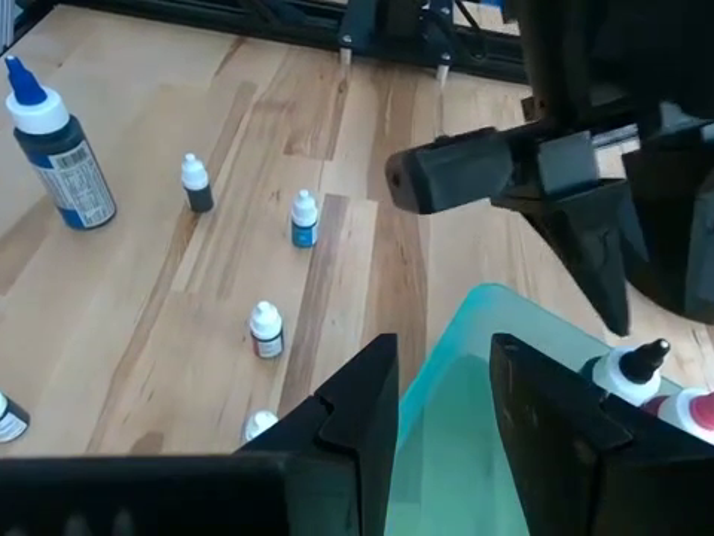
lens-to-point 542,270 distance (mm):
375
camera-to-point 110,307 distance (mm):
328
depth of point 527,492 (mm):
81
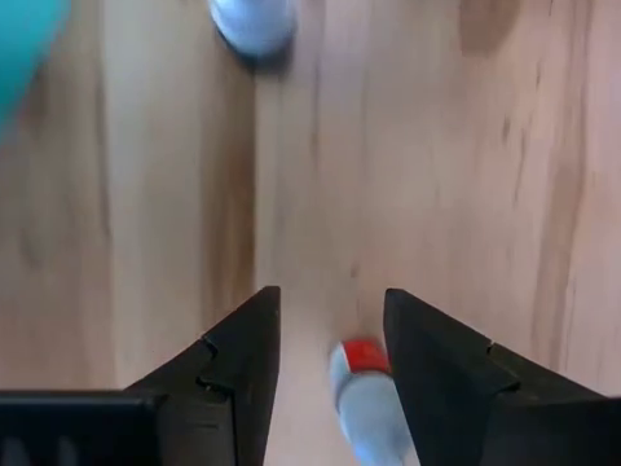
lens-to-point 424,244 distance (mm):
130
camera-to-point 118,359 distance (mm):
131
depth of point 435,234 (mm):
130
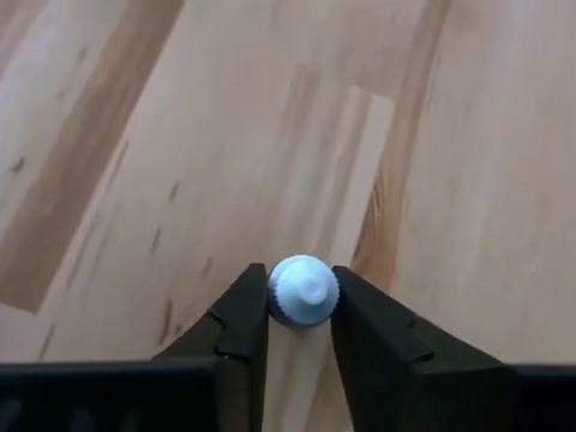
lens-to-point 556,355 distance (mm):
148
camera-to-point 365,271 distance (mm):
140
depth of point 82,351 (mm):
116
